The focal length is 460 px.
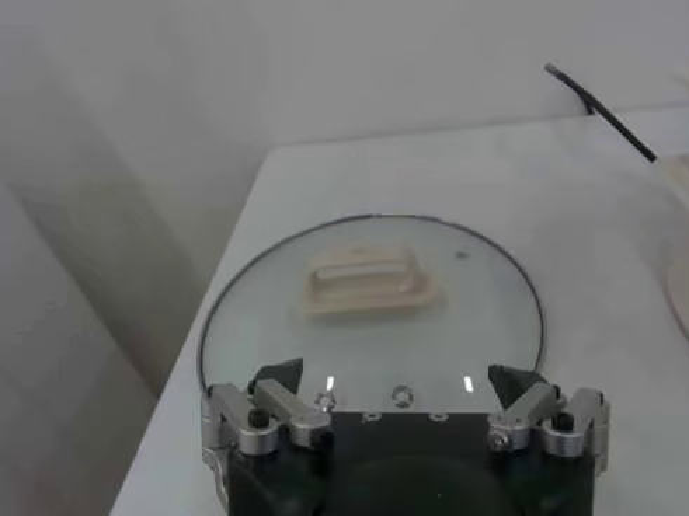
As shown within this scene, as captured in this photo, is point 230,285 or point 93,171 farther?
point 93,171

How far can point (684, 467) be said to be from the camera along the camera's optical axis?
24.8cm

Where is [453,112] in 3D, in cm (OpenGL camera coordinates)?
(14.7, 19.4, -60.9)

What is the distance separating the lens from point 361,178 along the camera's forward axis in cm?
54.8

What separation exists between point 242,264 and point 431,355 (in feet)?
0.704

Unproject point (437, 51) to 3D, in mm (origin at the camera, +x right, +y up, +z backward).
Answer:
(114, 254, -560)

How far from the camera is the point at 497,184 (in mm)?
497

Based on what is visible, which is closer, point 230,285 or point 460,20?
point 230,285

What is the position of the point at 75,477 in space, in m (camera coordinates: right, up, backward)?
(-0.343, -0.280, -0.605)

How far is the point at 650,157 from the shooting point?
0.418m

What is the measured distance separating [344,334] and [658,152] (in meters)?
0.445

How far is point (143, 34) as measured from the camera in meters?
0.564

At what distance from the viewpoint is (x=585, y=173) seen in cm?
48.9

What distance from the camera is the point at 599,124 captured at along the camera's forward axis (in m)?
0.571

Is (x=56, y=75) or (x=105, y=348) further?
(x=105, y=348)

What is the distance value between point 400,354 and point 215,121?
1.452ft

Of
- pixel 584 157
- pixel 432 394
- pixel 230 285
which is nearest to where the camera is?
pixel 432 394

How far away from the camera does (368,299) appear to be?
34.1 centimetres

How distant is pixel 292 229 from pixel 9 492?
1.371 ft

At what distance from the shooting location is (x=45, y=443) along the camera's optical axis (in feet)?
1.856

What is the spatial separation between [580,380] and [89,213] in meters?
0.719

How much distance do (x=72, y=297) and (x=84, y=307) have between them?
0.027 meters

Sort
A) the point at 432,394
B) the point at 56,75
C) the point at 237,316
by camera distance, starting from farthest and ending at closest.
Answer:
the point at 56,75 → the point at 237,316 → the point at 432,394
